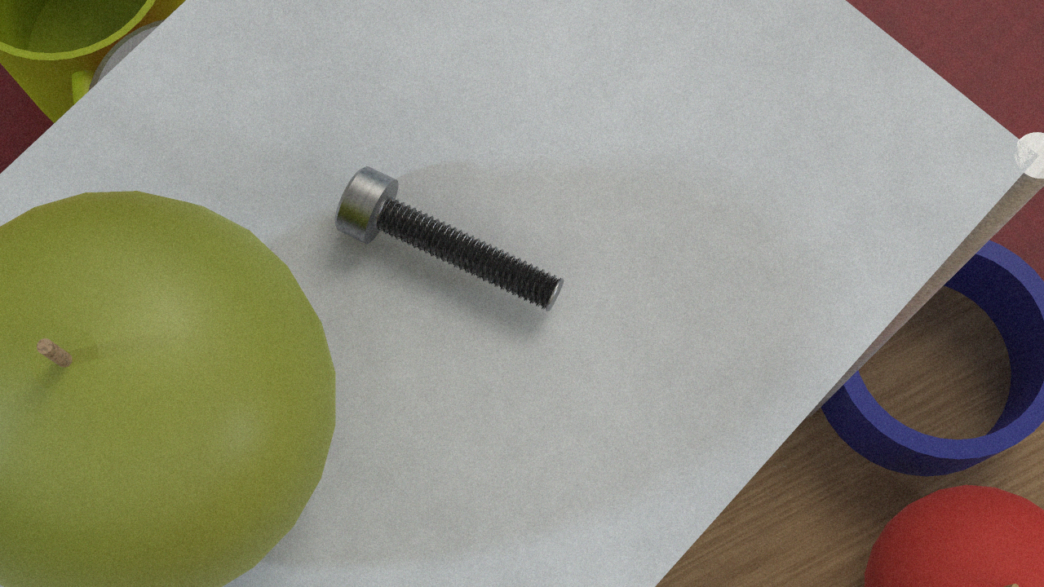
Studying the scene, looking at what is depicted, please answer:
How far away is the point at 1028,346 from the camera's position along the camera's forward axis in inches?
23.47

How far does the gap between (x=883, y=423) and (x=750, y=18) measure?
271 mm

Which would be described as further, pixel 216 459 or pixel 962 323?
pixel 962 323

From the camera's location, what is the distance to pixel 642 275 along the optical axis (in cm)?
31.9

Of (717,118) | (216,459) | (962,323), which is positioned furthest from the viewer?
(962,323)

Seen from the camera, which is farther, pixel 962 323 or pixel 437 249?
pixel 962 323

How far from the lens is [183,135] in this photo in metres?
0.329

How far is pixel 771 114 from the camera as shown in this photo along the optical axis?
1.078 feet

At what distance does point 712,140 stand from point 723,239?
23 mm

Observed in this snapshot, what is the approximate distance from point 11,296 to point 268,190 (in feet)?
0.285

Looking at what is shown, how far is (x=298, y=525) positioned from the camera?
12.07 inches

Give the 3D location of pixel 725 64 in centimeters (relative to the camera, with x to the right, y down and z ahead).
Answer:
(4.6, -5.1, 33.2)

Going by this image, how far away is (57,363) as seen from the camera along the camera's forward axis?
0.782 ft

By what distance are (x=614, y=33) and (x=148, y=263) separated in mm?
130

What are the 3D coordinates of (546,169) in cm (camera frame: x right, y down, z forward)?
(0.5, -2.7, 32.6)

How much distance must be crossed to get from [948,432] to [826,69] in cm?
32.1

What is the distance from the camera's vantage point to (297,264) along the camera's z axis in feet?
1.053

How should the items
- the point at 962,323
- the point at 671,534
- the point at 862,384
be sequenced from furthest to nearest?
the point at 962,323 → the point at 862,384 → the point at 671,534

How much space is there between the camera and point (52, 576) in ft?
0.820

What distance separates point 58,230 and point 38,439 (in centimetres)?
3.8

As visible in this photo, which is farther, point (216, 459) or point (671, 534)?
point (671, 534)

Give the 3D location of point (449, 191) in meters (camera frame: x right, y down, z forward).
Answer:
(-0.016, -0.022, 0.325)

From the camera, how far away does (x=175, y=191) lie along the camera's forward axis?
0.325 m
